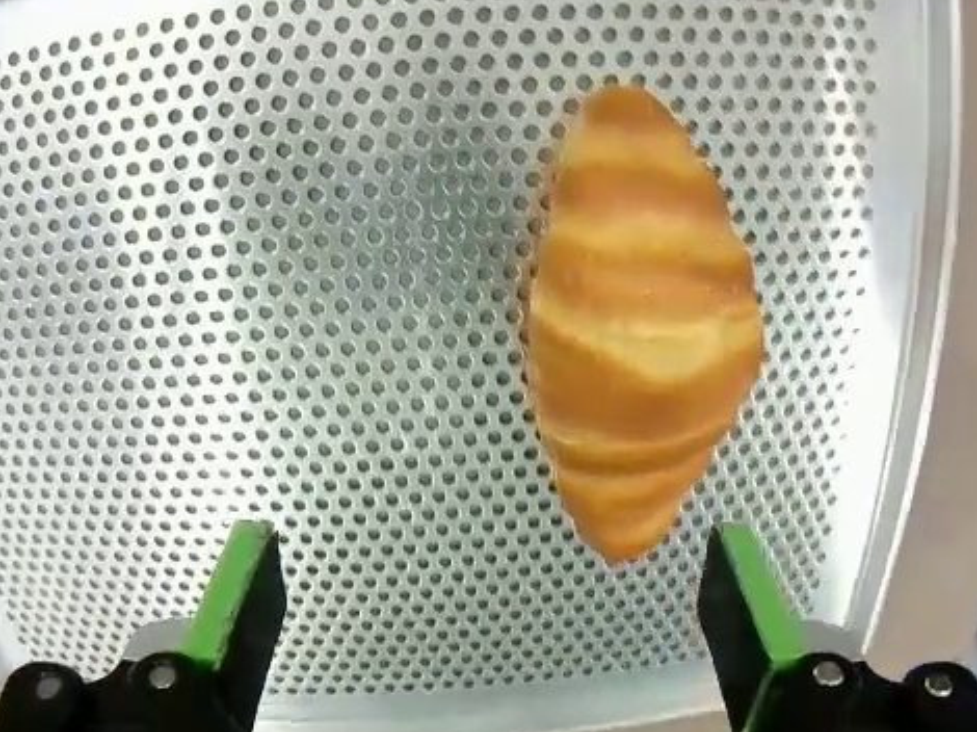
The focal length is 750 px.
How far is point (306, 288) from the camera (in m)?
0.228
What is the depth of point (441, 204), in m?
0.223
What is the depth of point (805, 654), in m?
0.093
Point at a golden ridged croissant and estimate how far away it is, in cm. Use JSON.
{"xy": [645, 323], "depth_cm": 18.8}
